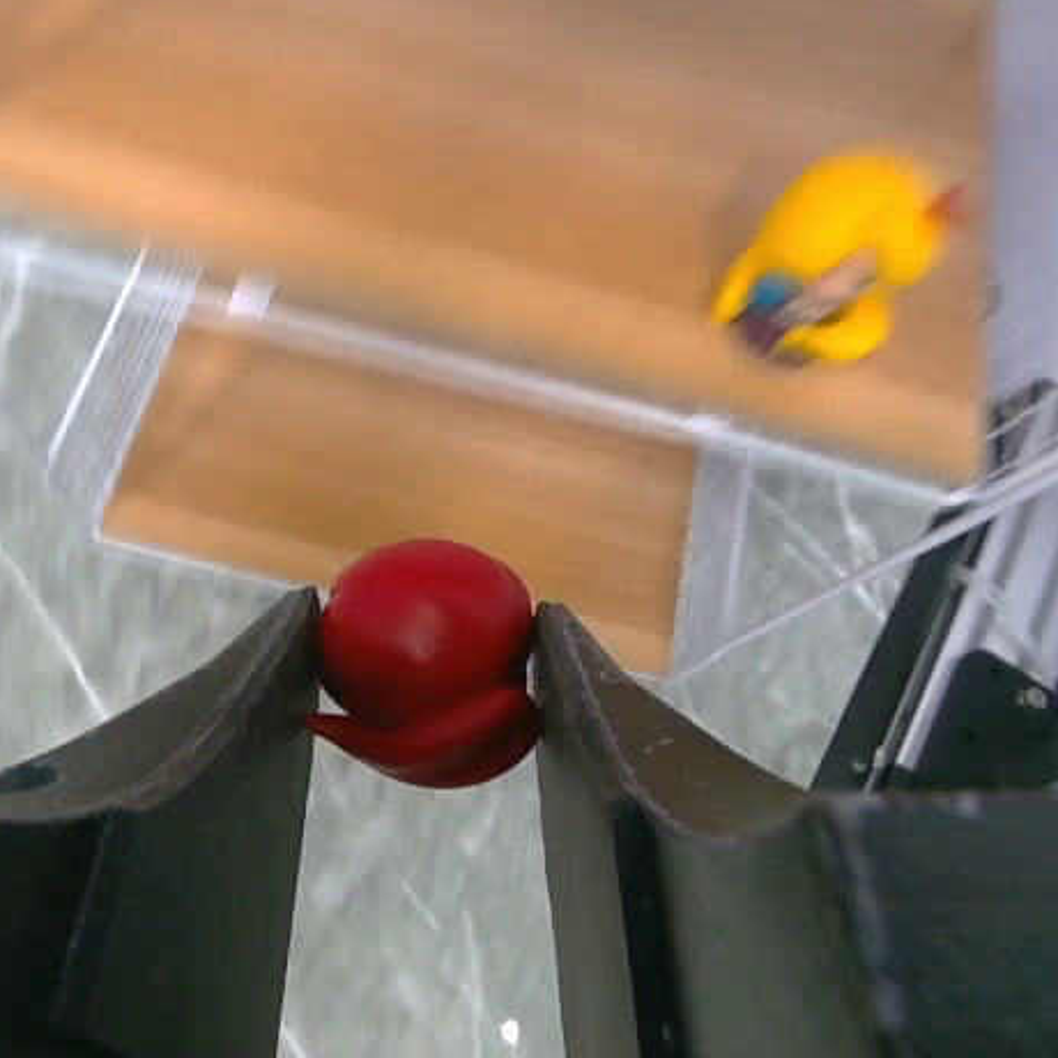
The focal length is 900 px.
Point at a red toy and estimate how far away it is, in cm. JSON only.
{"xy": [428, 619], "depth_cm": 12.9}
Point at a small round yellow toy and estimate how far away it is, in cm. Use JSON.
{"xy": [863, 224], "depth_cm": 18.5}
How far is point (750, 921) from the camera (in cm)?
4.4
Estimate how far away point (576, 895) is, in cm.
8.7
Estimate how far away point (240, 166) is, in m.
0.234
